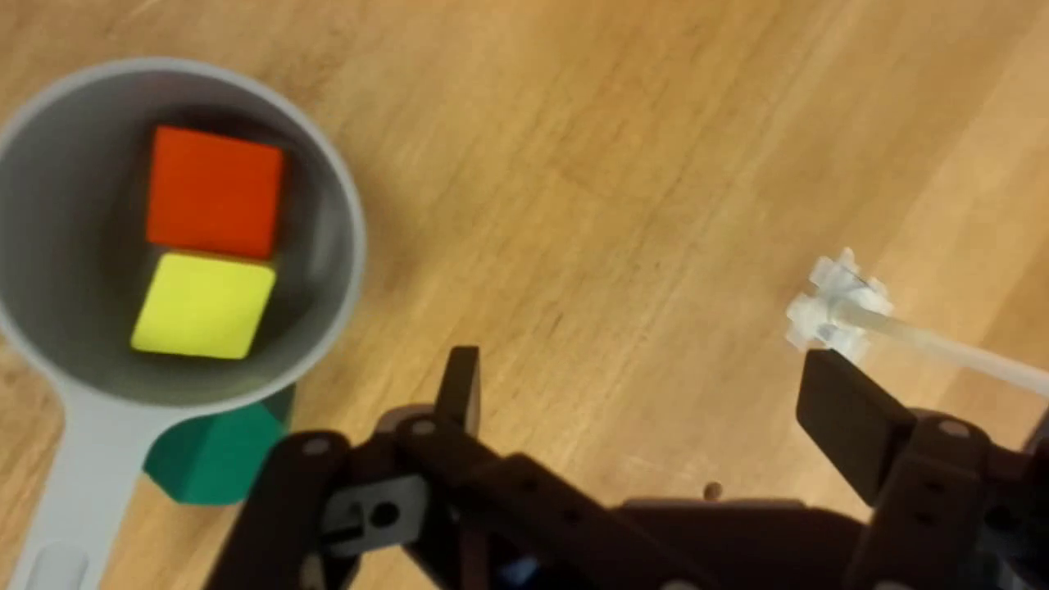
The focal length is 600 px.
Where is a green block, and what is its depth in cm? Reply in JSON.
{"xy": [209, 453], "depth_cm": 17.4}
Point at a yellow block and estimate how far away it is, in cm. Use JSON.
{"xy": [209, 292], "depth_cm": 16.6}
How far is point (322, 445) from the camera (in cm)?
10.7
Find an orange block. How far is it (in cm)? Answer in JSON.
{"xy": [216, 173], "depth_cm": 16.7}
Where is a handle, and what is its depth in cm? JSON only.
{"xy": [115, 428], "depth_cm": 14.8}
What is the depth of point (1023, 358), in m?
0.30
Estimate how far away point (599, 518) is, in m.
0.08
